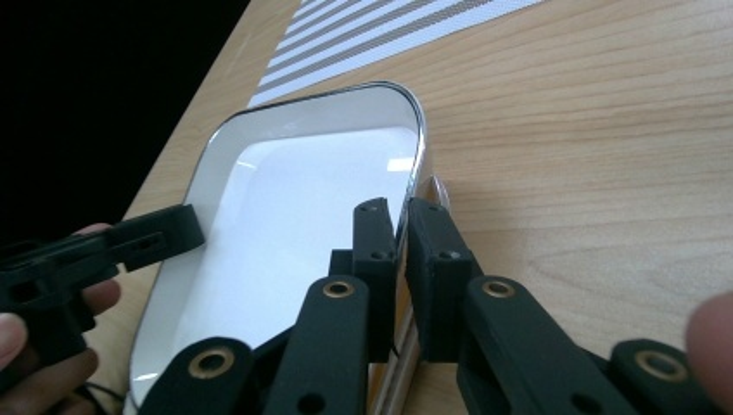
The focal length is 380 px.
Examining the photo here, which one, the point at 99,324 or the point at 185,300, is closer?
the point at 185,300

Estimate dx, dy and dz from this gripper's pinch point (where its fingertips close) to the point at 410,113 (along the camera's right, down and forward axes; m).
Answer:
(0.008, -0.045, 0.032)

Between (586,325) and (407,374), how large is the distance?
0.172 feet

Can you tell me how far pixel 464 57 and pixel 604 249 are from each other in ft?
0.391

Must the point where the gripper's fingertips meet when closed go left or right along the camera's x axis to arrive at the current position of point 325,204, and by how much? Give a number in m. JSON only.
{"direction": "left", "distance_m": 0.027}

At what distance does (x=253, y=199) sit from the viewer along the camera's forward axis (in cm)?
19.5

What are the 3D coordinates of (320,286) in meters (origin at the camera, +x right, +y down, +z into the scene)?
(-0.008, 0.015, 0.072)

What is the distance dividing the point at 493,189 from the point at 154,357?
177 millimetres

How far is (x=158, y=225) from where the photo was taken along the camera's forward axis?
0.614ft

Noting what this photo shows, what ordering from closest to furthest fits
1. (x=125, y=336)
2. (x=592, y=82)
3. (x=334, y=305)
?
1. (x=334, y=305)
2. (x=592, y=82)
3. (x=125, y=336)

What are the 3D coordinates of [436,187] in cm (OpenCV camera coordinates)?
(2.6, -0.8, 13.6)

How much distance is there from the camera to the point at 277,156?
0.196m

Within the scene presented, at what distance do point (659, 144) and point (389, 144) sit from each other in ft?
0.311

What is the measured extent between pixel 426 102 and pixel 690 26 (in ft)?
0.336

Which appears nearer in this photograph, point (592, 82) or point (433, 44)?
point (592, 82)

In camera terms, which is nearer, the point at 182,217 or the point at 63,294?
the point at 63,294

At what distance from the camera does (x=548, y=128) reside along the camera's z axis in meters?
0.141

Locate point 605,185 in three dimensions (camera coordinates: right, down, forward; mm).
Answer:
(77, -7, 119)

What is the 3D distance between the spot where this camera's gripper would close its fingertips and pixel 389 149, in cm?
6.2

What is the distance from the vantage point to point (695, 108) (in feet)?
0.370

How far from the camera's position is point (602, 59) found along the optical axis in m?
0.140

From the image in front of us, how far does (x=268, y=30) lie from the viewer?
16.62 inches

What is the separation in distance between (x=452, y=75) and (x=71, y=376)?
0.778ft

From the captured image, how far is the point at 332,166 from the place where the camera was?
0.581 feet

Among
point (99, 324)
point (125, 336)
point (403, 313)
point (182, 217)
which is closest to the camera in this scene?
point (403, 313)

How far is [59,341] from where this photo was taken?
0.164 metres

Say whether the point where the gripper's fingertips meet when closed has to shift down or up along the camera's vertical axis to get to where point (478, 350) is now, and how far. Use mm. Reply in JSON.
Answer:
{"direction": "down", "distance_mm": 17}
